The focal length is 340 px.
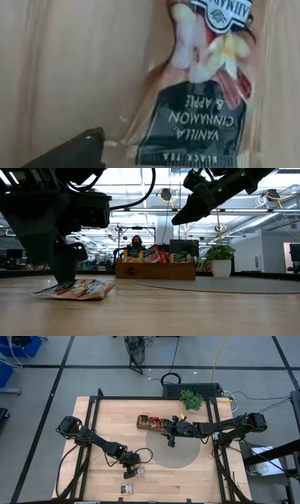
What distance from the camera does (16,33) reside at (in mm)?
99

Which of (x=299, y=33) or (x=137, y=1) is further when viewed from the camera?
(x=299, y=33)

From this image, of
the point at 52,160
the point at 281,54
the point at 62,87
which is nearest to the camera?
the point at 52,160

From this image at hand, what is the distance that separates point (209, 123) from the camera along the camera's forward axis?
115 millimetres

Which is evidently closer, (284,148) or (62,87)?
(62,87)

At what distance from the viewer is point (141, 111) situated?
108mm

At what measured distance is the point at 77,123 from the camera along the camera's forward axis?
0.11 metres

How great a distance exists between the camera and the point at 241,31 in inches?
4.64

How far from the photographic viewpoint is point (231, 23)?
116 mm

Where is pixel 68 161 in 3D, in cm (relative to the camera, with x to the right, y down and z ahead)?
(-1.9, 1.8, 8.2)

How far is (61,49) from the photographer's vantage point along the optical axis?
0.340 feet

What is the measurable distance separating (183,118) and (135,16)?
0.04m

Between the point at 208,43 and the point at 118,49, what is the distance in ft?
0.10

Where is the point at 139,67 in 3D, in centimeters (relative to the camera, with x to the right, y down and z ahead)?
(-0.3, -0.6, 11.3)

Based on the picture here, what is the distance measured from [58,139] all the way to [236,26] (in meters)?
0.07

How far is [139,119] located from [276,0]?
0.07m

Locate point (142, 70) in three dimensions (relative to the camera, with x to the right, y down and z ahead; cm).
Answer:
(-0.2, -0.5, 11.3)

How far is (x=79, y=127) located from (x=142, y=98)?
0.02m

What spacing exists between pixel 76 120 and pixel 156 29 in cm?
3.9

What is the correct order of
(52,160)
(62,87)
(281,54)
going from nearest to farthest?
(52,160), (62,87), (281,54)

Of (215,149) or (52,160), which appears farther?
(215,149)

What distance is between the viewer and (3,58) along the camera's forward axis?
98 mm

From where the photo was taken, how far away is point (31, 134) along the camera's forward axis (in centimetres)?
10.2
